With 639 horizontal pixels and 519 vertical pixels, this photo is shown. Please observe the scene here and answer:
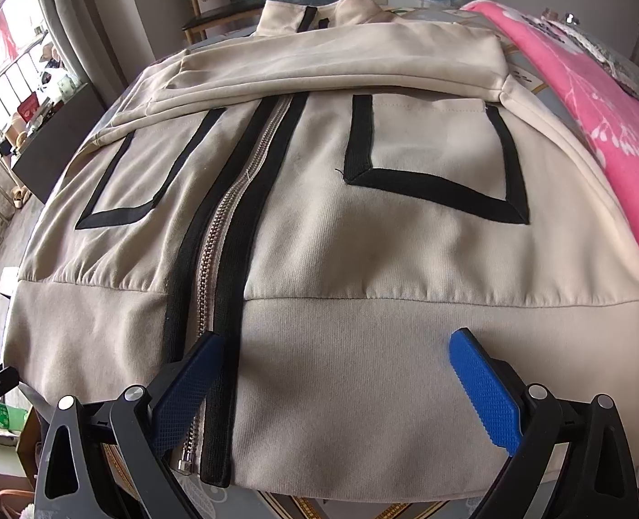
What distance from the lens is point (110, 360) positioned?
114 mm

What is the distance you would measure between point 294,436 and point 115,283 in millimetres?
129

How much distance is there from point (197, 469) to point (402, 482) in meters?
0.087

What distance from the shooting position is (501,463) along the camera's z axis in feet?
0.251

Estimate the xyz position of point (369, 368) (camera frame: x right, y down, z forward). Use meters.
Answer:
(0.020, 0.044, 0.106)

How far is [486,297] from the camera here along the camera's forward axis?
0.363ft

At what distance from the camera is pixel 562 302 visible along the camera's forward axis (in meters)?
0.099

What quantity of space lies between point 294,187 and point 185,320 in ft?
0.298

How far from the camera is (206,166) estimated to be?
0.545ft

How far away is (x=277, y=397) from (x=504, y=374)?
0.086m

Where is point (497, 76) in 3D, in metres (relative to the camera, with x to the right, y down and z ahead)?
(0.146, -0.154, 0.161)

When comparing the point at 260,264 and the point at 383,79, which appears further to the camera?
the point at 383,79

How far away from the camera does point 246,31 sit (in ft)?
1.251

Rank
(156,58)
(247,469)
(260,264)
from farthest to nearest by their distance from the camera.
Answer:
(156,58) > (260,264) > (247,469)

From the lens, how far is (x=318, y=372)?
0.107 m

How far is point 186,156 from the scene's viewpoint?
185mm

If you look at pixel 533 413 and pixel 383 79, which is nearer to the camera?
pixel 533 413

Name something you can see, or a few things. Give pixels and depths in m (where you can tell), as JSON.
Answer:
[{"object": "pink blanket", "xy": [625, 140]}, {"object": "zipper", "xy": [206, 276], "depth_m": 0.126}, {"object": "jacket", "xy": [375, 254], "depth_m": 0.125}]
